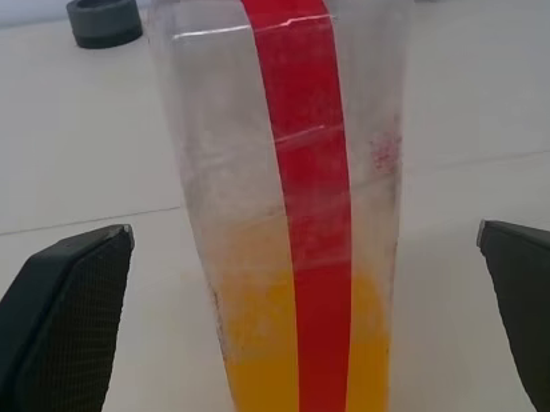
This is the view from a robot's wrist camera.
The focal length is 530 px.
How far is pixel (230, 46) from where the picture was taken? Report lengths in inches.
around 3.4 in
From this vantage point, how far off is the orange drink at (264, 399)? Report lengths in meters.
around 0.131 m
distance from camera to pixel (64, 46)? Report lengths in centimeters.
around 48.7 cm
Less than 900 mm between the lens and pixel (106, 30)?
yes
